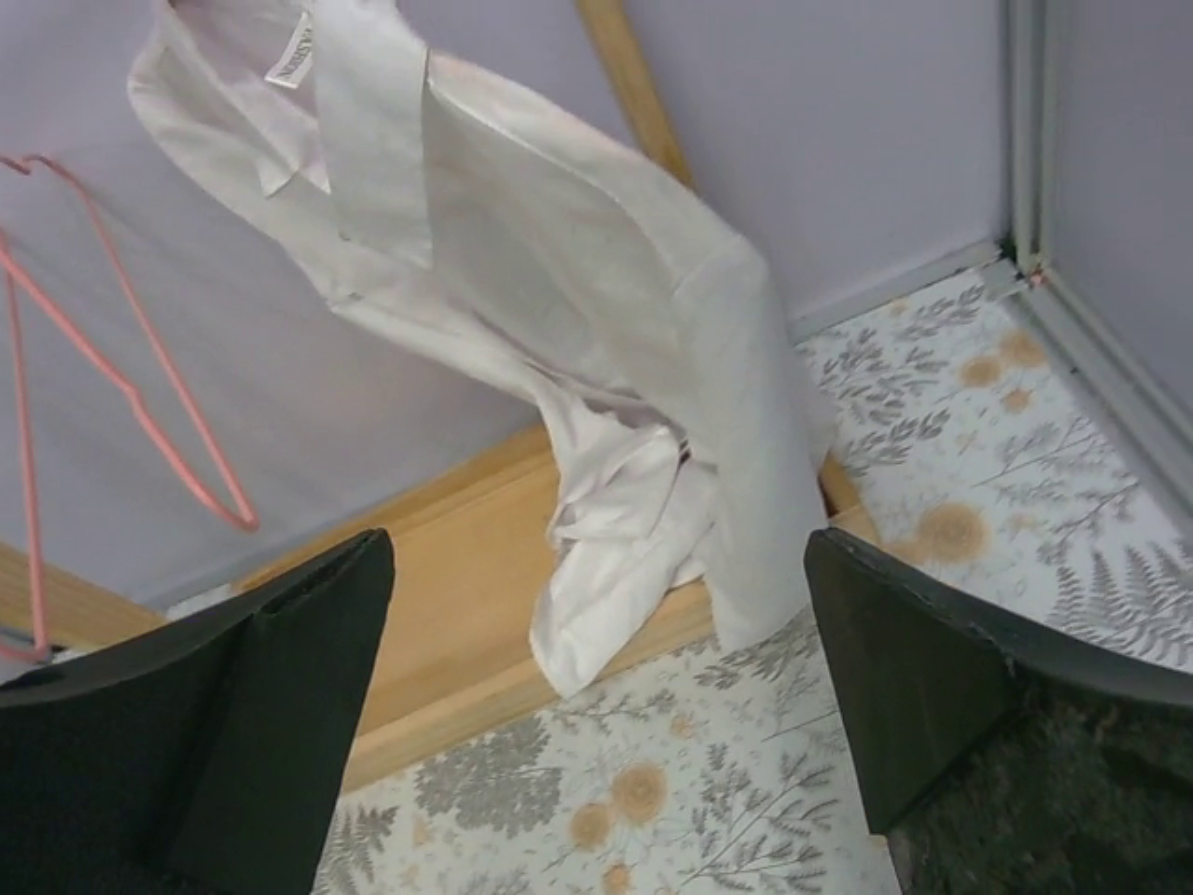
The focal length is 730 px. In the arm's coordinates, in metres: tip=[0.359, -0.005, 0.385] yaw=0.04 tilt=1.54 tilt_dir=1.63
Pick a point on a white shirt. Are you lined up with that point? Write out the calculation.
White shirt: at (494, 275)
Going straight down, the gripper lands at: (868, 851)
Offset right in the picture ~ -0.129 m
Offset up in the picture ~ 0.292 m
Picture right, in the arm's axes = (cos(yaw), sin(yaw)) = (cos(0.04), sin(0.04)) = (0.999, 0.040)
Picture up, in the arm's axes = (-sin(yaw), cos(yaw)) = (-0.040, 0.999)
Move = offset right * picture right + offset up * picture up = -0.129 * (0.999, 0.040) + 0.292 * (-0.040, 0.999) = (-0.141, 0.287) m
Goal = tip + move = (0.359, -0.005) + (-0.141, 0.287) = (0.218, 0.282) m
Length of the move = sqrt((-0.141)**2 + 0.287**2) = 0.320 m
Lined up (within 0.02 m)? 0.320 >= 0.02, so no
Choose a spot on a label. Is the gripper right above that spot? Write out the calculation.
Label: at (291, 66)
Going straight down, the gripper lands at: (868, 851)
Offset right in the picture ~ -0.129 m
Offset up in the picture ~ 0.247 m
Picture right, in the arm's axes = (cos(yaw), sin(yaw)) = (cos(0.04), sin(0.04)) = (0.999, 0.040)
Picture up, in the arm's axes = (-sin(yaw), cos(yaw)) = (-0.040, 0.999)
Move = offset right * picture right + offset up * picture up = -0.129 * (0.999, 0.040) + 0.247 * (-0.040, 0.999) = (-0.139, 0.242) m
Goal = tip + move = (0.359, -0.005) + (-0.139, 0.242) = (0.220, 0.237) m
Length of the move = sqrt((-0.139)**2 + 0.242**2) = 0.279 m
Lined up (within 0.02 m)? 0.279 >= 0.02, so no
